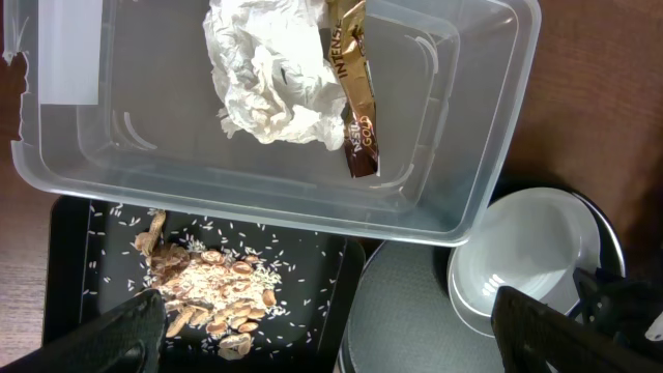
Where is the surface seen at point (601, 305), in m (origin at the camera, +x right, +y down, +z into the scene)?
(0.272, 0.119, 0.336)

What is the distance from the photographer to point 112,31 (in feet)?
0.909

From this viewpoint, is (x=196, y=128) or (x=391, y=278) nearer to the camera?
(x=196, y=128)

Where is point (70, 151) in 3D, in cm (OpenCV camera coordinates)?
(-19.2, -2.6, 24.4)

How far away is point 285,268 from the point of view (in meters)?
0.354

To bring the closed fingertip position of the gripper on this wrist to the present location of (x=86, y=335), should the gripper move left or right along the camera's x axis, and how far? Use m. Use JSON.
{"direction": "left", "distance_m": 0.049}

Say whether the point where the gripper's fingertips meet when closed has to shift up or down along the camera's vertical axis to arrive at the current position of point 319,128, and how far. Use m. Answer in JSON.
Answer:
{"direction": "up", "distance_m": 0.085}

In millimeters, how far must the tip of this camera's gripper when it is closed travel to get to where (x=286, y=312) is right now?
295

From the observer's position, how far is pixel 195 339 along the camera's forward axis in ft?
1.176

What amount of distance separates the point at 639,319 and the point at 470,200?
8.37 inches

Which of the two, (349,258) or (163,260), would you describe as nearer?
(163,260)

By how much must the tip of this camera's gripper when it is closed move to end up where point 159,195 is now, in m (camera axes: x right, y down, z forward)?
(-0.115, -0.028, 0.128)

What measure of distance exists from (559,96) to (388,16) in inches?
8.23

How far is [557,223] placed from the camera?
388mm

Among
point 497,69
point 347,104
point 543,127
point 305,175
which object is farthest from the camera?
point 543,127

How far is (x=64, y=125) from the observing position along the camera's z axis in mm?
233

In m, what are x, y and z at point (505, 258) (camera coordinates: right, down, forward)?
(0.202, 0.083, 0.392)

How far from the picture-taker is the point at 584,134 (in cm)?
37.5

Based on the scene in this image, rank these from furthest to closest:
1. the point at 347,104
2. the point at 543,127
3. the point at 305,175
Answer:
the point at 543,127, the point at 305,175, the point at 347,104

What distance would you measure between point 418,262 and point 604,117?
266 millimetres

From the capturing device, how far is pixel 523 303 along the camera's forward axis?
8.2 cm

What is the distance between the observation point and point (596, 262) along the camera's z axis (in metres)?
0.413

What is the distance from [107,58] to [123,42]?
0.75 inches

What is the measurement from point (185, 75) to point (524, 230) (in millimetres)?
393

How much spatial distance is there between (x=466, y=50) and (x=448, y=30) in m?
0.028

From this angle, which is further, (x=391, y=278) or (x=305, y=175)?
(x=391, y=278)

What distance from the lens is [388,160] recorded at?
0.342 metres
